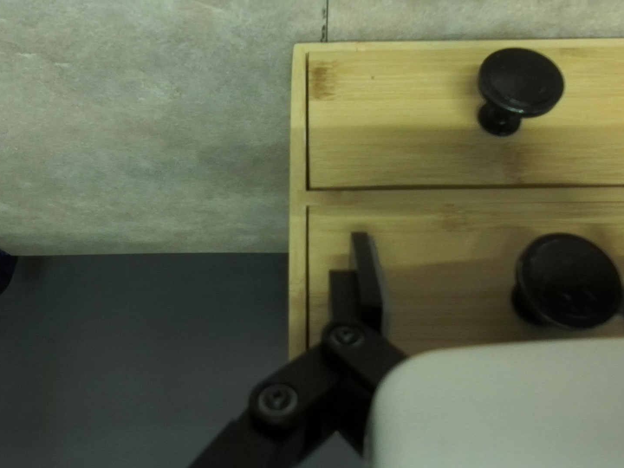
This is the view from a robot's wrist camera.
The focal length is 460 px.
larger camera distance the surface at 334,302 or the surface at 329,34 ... The surface at 329,34
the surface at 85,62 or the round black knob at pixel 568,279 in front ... The round black knob at pixel 568,279
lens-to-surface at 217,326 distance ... 0.452 m
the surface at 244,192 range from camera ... 0.342 m
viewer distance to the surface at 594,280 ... 0.136 m
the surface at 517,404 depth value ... 0.070 m
